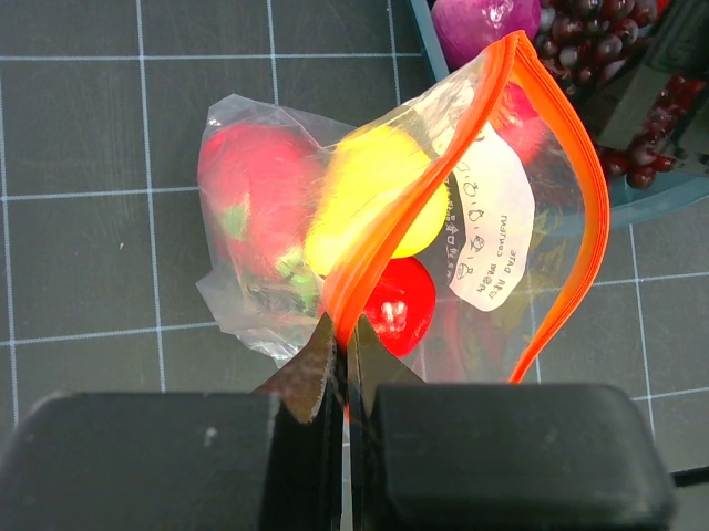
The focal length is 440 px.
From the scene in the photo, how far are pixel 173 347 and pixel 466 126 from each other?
290mm

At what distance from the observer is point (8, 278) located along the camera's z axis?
0.319 metres

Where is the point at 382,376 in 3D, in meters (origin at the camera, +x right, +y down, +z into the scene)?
(0.006, 0.023, 0.091)

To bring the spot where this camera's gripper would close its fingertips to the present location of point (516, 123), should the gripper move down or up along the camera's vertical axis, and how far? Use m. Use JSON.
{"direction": "up", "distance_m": 0.074}

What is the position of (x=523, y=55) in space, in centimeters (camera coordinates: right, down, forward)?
(5.4, -6.9, 14.0)

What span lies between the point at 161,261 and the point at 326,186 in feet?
0.534

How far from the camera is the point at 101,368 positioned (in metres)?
0.326

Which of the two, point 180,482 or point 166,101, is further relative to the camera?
point 166,101

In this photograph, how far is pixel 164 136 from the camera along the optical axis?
1.123 ft

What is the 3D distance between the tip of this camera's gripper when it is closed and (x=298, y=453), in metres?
0.101

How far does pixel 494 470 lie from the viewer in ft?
0.102

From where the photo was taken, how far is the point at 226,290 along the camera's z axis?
324mm

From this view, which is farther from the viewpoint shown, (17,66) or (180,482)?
(17,66)

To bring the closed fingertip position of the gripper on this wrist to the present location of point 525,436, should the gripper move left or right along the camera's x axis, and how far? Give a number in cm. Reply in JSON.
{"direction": "right", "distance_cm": 1.6}

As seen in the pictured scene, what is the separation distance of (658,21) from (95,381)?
447 millimetres

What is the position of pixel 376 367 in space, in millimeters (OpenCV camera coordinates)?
(5, 22, 96)

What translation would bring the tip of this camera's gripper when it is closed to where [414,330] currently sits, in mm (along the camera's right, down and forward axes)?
(39, 20, 115)

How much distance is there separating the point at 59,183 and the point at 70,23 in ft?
0.415

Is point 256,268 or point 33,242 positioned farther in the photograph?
point 33,242

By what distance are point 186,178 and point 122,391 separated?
171 mm

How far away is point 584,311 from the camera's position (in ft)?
1.282

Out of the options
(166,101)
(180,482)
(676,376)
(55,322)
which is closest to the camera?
(180,482)

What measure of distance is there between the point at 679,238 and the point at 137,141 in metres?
0.490

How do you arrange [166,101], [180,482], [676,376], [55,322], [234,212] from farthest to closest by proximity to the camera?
[676,376] > [166,101] > [55,322] > [234,212] > [180,482]

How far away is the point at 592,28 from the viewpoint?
1.031ft

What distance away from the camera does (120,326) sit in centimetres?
33.0

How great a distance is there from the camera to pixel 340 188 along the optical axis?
243 mm
